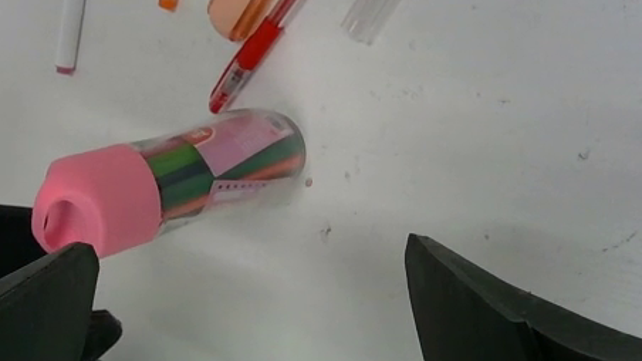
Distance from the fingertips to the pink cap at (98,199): 7.8 cm.
